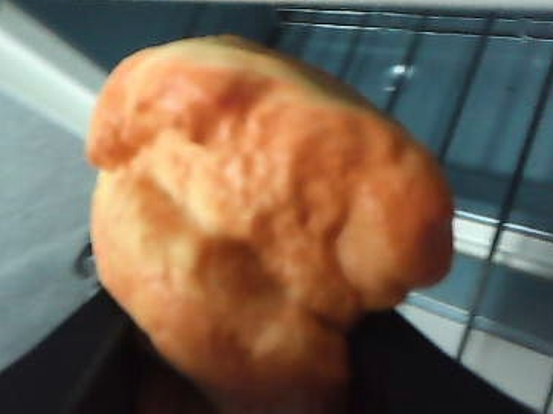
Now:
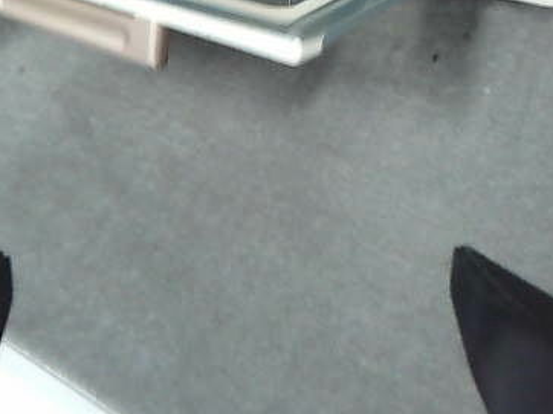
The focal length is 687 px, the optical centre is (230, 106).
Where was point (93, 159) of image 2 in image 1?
out of view
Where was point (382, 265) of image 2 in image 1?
out of view
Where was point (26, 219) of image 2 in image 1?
out of view
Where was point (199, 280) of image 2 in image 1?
out of view
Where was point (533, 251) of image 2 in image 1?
out of view
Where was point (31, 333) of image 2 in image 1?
out of view
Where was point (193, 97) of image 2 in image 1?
out of view
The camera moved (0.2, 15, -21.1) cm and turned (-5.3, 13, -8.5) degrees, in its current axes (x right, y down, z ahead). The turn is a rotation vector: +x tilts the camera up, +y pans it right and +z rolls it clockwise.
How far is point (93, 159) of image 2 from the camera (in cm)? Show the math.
Same point in image 1: out of view, so can't triangulate
Depth by eye ~ 45.4 cm
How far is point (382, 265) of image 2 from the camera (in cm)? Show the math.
Same point in image 1: out of view, so can't triangulate
Depth by eye ~ 35.8 cm
